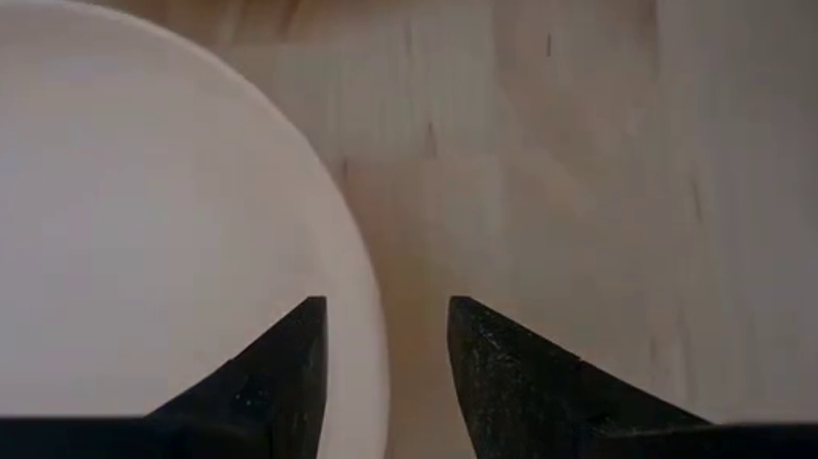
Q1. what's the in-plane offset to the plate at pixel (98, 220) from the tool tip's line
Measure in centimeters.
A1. left by 7.8, up by 1.2

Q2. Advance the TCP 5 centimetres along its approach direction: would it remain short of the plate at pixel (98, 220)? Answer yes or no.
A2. no

